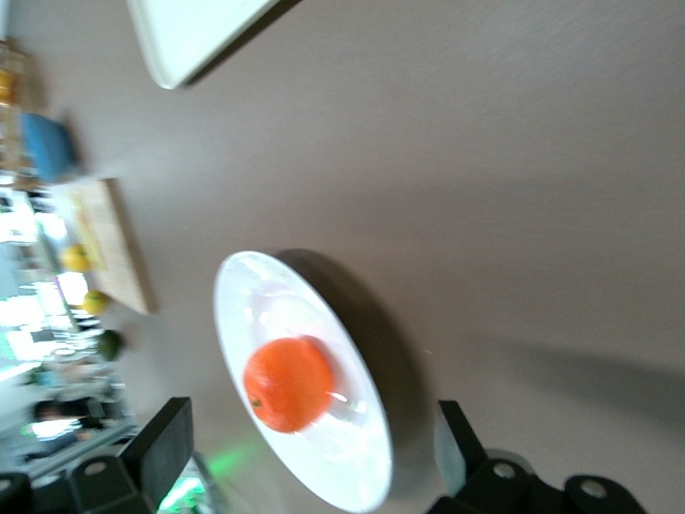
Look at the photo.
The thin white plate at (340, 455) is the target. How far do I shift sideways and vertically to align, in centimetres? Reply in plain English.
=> Needs 0.9 centimeters right and 12.3 centimeters down to point at the thin white plate at (340, 455).
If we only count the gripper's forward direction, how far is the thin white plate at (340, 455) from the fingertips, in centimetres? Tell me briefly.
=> About 16.3 centimeters, forward only.
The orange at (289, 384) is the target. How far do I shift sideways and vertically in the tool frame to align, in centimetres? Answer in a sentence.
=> The sideways and vertical offset from the gripper's axis to the orange at (289, 384) is 2.9 centimeters left and 5.0 centimeters down.
